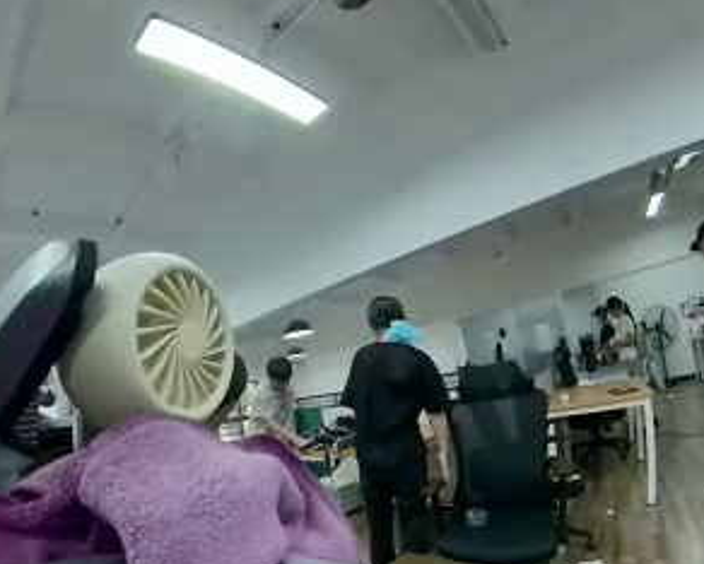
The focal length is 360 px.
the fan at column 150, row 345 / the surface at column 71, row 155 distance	12.9ft
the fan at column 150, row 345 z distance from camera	0.4ft
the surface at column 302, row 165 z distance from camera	13.2ft
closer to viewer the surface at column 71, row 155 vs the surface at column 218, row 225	The surface at column 71, row 155
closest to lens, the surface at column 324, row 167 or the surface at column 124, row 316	The surface at column 124, row 316
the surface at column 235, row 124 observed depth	11.2ft
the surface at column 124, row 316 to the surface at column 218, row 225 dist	16.5ft
